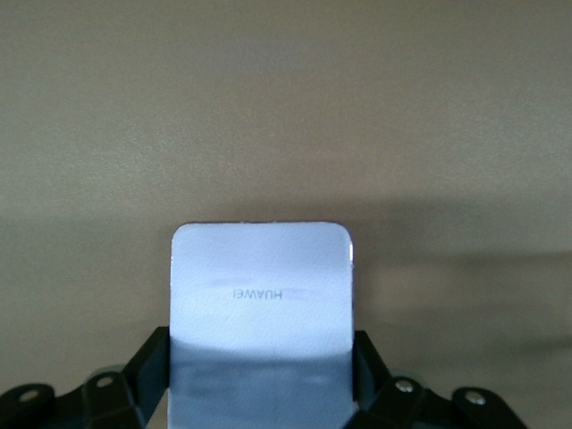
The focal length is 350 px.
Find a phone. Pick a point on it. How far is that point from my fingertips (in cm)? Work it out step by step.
Where the fingertips would meet: pixel (265, 341), depth ≈ 16.4 cm
Phone: pixel (263, 306), depth ≈ 13.7 cm
Forward = object depth − fingertip depth = 13.7 − 16.4 = -2.7 cm
Right of the fingertips ≈ 0.1 cm
Down from the fingertips ≈ -2.4 cm
Straight-line distance = √(forward² + right² + down²) = √((-2.7)² + 0.1² + (-2.4)²) = 3.6 cm
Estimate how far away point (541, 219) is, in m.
0.155
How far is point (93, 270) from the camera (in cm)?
15.9
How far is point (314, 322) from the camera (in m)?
0.136
